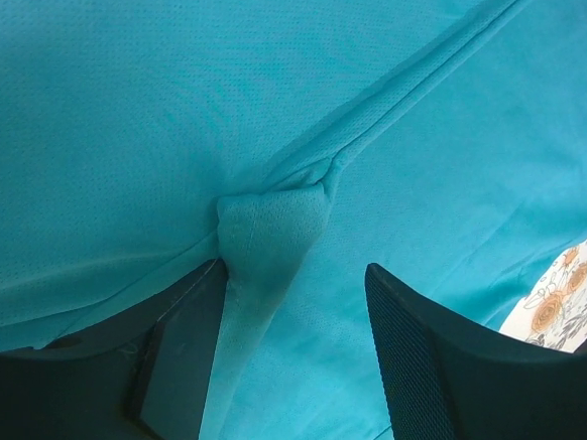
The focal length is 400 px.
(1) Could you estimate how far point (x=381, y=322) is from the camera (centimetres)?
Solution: 11.7 centimetres
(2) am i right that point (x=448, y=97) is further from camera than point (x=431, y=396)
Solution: yes
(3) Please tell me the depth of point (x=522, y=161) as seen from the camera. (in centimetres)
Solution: 23.1 centimetres
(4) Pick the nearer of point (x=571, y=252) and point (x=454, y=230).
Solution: point (x=454, y=230)
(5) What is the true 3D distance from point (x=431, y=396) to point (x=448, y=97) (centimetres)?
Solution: 14.9 centimetres
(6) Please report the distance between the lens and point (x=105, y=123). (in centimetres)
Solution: 12.2 centimetres
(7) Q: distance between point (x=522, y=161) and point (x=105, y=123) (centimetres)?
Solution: 22.3 centimetres
